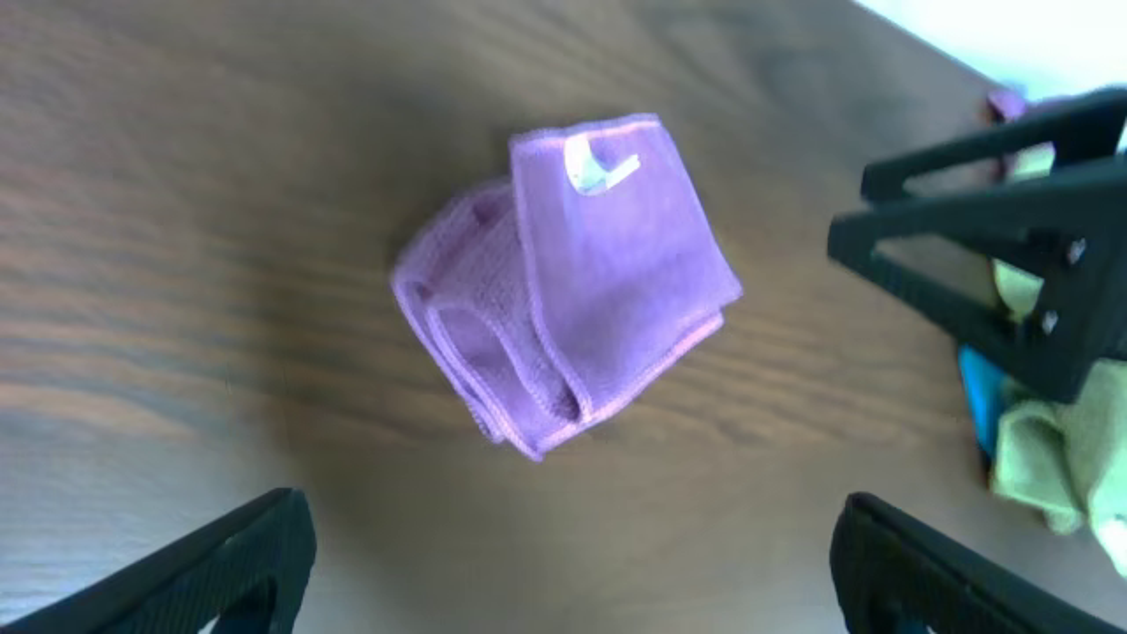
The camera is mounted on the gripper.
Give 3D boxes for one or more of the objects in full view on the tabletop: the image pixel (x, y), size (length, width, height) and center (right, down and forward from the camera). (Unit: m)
- purple folded cloth: [548, 298]; [0.147, 0.111, 0.052]; [0.008, -0.022, 0.256] m

